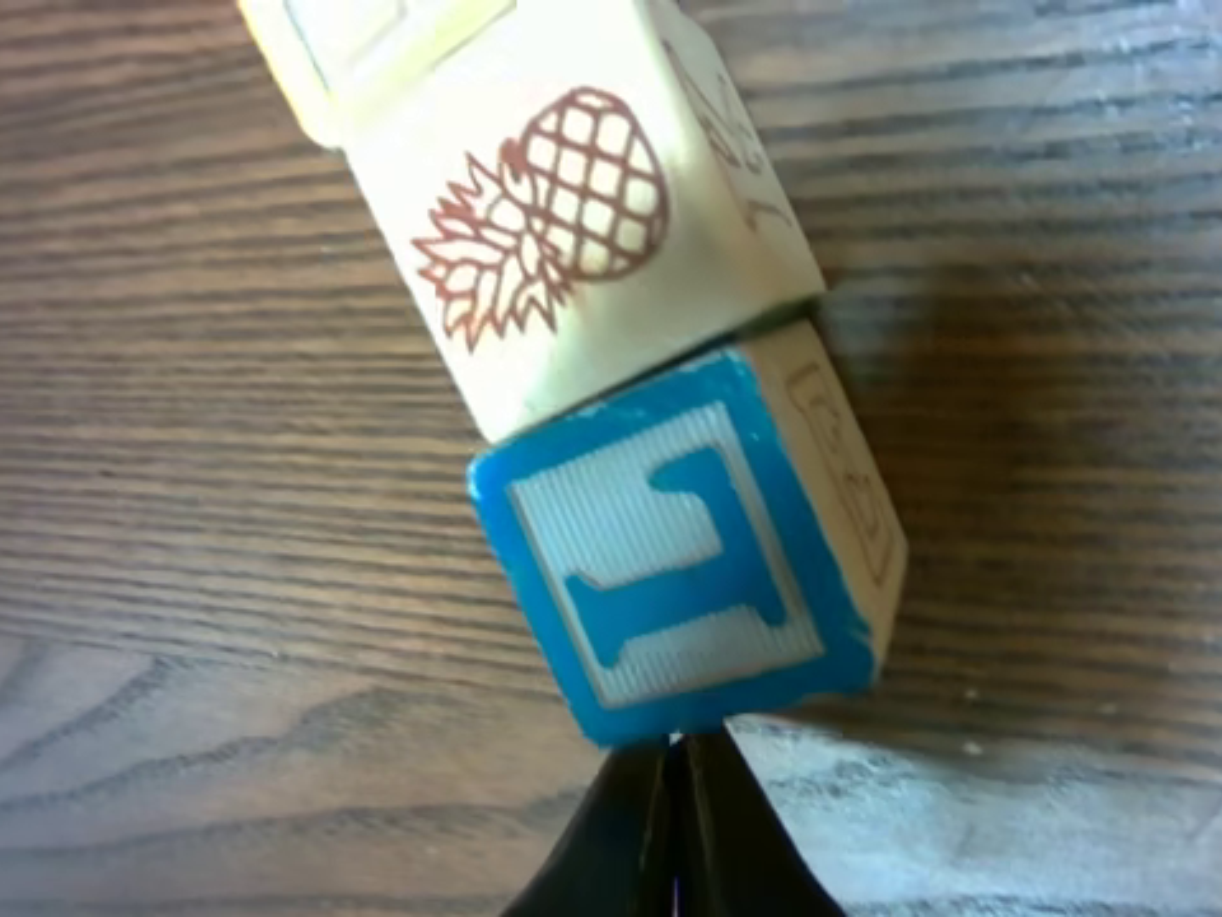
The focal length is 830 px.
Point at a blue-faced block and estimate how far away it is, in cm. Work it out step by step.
Pixel: (688, 510)
Edges: (633, 388), (773, 710)
Span in pixels = sqrt((773 - 633)**2 + (710 - 388)**2) = 351 px
Real span ~ 3.1 cm
Depth = focal length * real span / span in pixels = 830 * 3.1 / 351 = 7.3 cm
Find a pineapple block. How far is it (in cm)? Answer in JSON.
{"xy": [535, 118], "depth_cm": 6.6}
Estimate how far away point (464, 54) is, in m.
0.067
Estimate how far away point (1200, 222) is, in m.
0.079
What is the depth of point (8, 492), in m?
0.145
